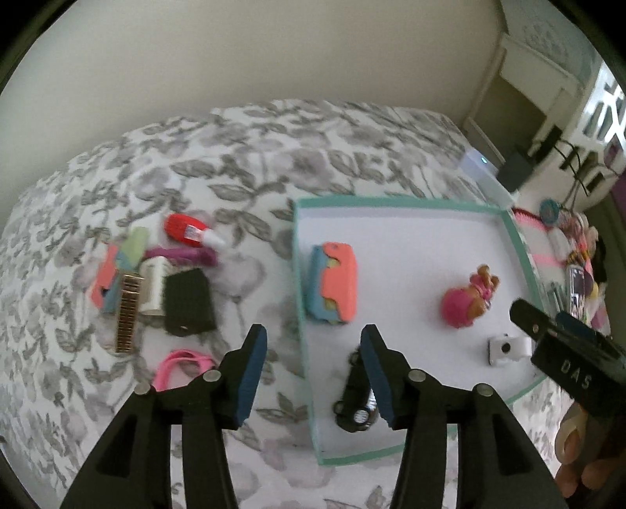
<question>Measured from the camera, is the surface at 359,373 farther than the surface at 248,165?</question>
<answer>no</answer>
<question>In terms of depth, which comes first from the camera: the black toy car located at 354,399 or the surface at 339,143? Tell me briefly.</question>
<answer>The black toy car located at 354,399 is nearer.</answer>
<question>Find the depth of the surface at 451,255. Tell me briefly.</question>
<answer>About 243 millimeters.</answer>
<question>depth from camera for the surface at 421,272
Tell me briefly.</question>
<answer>It's roughly 231 millimeters from the lens.</answer>
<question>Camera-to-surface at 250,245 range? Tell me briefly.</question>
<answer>Depth: 235 millimeters.</answer>
